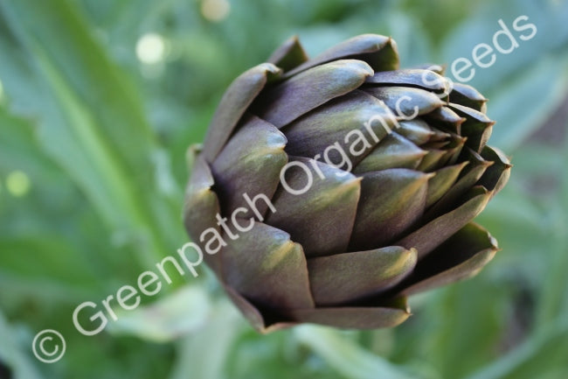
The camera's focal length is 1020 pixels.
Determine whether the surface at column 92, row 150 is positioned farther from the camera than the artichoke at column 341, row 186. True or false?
true
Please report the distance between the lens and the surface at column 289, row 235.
approximately 30.6 cm
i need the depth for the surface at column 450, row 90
approximately 31.0 cm
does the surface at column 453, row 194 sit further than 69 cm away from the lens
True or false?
false
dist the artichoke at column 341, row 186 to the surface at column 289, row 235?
approximately 2.3 cm
